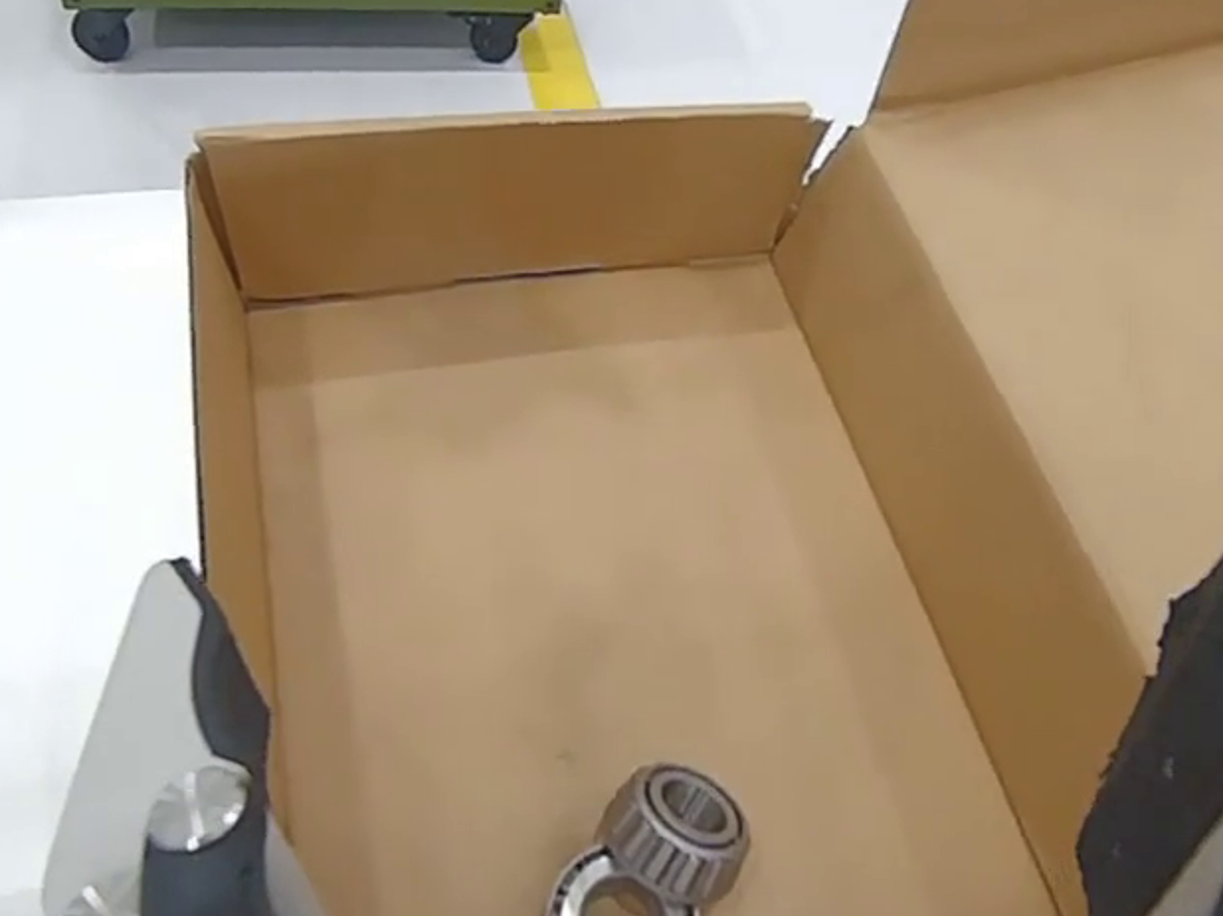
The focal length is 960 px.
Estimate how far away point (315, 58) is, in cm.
135.7
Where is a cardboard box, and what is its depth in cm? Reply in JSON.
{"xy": [596, 446], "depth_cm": 32.2}
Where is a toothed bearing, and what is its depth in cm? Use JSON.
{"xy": [675, 831], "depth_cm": 23.4}
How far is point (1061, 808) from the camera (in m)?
0.258
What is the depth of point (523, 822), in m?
0.255
